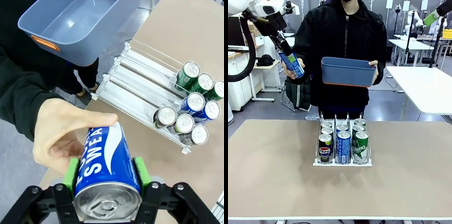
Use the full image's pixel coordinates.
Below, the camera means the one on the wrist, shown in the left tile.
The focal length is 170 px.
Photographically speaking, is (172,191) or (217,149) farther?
(217,149)

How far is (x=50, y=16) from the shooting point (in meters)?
0.372

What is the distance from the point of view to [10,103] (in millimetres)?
244

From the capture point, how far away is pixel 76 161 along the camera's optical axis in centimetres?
13.8

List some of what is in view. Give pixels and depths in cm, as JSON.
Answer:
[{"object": "blue can", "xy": [106, 163], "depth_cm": 11.9}]

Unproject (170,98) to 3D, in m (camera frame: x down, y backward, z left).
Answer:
(-0.047, -0.552, -0.201)

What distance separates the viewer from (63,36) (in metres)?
0.383

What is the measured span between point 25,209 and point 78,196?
0.120 ft

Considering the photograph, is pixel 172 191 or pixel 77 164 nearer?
pixel 172 191

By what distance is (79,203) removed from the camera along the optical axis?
102 millimetres

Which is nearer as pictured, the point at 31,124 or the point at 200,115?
the point at 31,124

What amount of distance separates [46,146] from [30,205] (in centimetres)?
11.8

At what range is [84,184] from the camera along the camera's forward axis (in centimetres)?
10.3

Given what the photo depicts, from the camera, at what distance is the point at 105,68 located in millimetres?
1594

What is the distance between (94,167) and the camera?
11.7cm

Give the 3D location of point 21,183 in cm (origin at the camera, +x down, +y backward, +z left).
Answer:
(74.3, -145.0, 93.6)

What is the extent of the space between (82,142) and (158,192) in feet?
1.610

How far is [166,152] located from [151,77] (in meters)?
0.263
